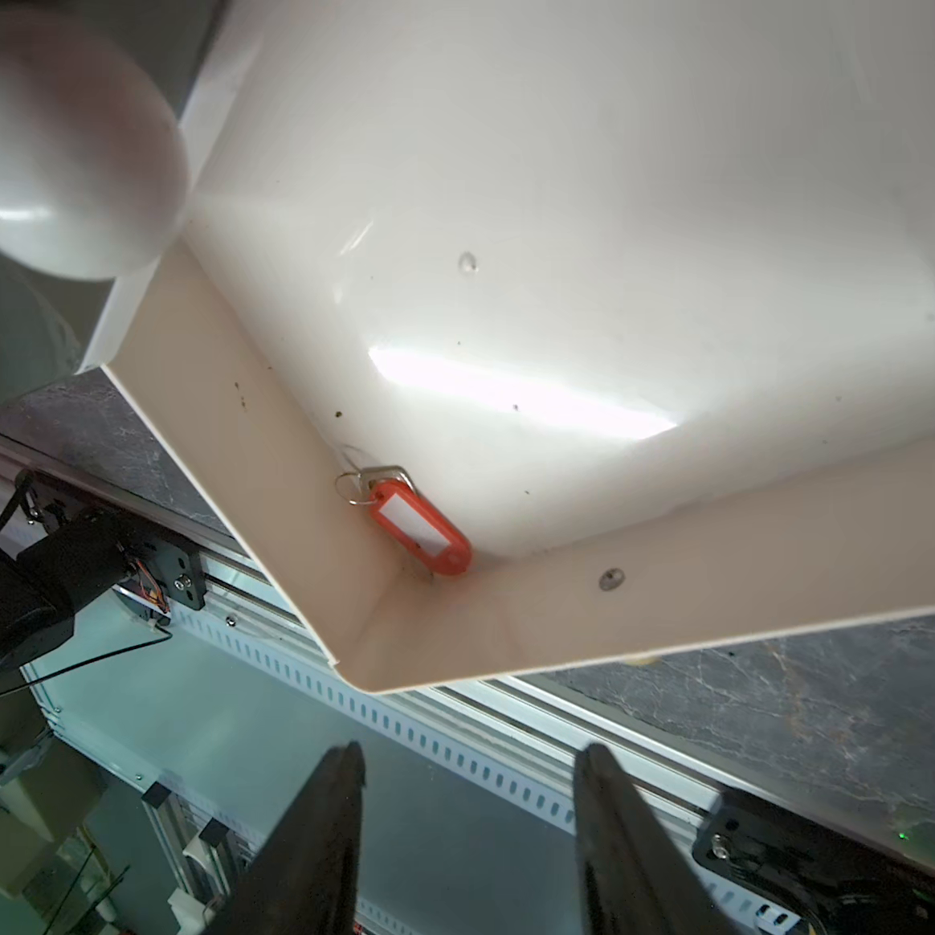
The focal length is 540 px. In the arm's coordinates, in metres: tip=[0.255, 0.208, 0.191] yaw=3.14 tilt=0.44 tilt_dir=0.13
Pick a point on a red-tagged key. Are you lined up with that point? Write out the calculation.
Red-tagged key: pixel (429, 536)
Where the gripper would land: (601, 480)
Gap right in the image ≈ -0.064 m
Gap up in the image ≈ -0.040 m
Image right, in the arm's axes = (cos(yaw), sin(yaw)) = (cos(3.14), sin(3.14)) = (-1.000, 0.002)
Image up, in the arm's axes = (-sin(yaw), cos(yaw)) = (-0.002, -1.000)
Move = gap right × image right + gap up × image up = -0.064 × (-1.000, 0.002) + (-0.040) × (-0.002, -1.000) = (0.064, 0.040) m
Target = tip + move = (0.255, 0.208) + (0.064, 0.040) = (0.319, 0.248) m
Distance to move = √(0.064² + 0.040²) = 0.075 m
Lined up (within 0.02 m)? 0.075 ≥ 0.02, so no
